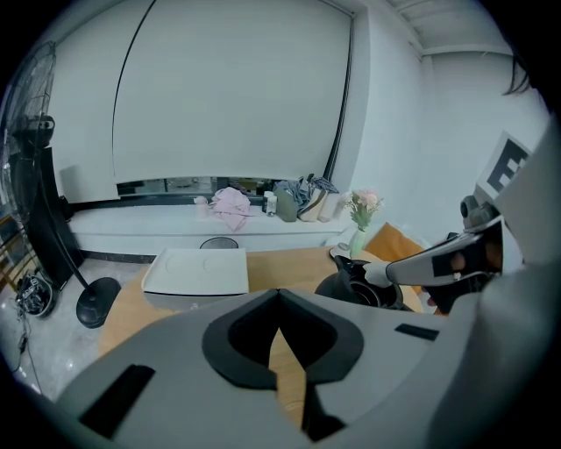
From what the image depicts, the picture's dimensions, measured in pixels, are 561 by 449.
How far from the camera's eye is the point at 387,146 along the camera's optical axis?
2.515ft

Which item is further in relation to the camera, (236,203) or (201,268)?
(236,203)

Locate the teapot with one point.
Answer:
(356, 290)

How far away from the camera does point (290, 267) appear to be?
0.430 meters

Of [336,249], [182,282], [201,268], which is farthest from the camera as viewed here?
[336,249]

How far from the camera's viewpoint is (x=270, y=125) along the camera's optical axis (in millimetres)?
709

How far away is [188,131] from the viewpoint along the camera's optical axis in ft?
1.864

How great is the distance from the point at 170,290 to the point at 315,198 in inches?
33.00

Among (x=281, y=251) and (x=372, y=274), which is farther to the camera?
(x=281, y=251)

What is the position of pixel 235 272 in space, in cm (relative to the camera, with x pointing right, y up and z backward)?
(-9.6, -10.2, -28.1)

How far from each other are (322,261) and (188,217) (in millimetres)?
789

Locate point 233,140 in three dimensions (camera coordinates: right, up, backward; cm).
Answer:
(-26.6, 51.7, -68.7)

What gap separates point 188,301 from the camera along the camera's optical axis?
0.219 m

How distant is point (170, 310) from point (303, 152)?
1.066 metres

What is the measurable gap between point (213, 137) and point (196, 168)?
212 mm

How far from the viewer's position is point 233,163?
2.474 ft

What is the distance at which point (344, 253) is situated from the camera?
1.528 feet

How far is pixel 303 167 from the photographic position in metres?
0.929
